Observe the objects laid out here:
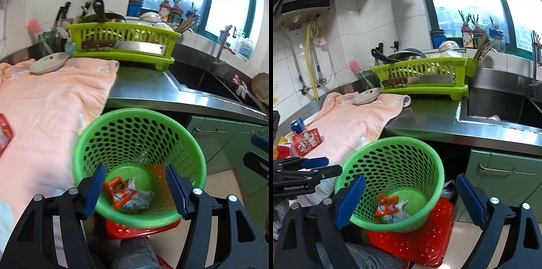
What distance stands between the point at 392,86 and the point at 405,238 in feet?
1.981

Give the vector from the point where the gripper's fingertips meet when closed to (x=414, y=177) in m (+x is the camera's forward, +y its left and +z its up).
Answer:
(0.308, -0.021, -0.110)

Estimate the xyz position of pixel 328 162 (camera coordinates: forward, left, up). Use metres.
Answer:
(0.216, 0.159, -0.054)

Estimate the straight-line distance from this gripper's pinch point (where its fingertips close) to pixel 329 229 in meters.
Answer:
0.095

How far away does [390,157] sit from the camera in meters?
0.410

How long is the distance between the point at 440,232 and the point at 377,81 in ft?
2.814

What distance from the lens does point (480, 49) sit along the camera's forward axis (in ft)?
1.280

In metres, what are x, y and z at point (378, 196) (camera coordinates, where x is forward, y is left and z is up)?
(0.427, 0.109, -0.227)

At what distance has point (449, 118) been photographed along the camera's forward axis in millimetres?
370

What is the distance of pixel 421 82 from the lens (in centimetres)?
46.7

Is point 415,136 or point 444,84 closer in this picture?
point 415,136

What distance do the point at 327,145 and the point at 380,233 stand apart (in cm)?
36.2

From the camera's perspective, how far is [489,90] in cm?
57.7

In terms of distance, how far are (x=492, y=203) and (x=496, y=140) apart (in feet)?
0.868

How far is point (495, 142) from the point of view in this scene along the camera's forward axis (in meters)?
0.268

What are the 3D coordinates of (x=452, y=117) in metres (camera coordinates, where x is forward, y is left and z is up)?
(0.375, -0.140, 0.054)

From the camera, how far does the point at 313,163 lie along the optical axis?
190 mm

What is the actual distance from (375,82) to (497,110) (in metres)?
0.772

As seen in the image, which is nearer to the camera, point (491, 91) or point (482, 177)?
point (482, 177)

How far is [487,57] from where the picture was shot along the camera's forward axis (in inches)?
20.26

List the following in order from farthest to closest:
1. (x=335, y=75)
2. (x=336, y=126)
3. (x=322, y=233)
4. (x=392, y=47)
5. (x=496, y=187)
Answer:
(x=335, y=75), (x=392, y=47), (x=336, y=126), (x=496, y=187), (x=322, y=233)

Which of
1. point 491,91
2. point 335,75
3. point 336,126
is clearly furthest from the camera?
point 335,75

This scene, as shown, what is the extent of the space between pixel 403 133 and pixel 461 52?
0.412 meters

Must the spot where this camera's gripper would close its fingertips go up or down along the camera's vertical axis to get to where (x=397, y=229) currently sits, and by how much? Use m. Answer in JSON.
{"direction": "down", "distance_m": 0.115}

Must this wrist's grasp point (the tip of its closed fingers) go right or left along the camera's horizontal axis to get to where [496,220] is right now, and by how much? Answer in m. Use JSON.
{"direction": "right", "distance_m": 0.048}

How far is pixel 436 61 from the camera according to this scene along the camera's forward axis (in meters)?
0.404

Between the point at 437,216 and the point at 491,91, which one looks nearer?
the point at 437,216
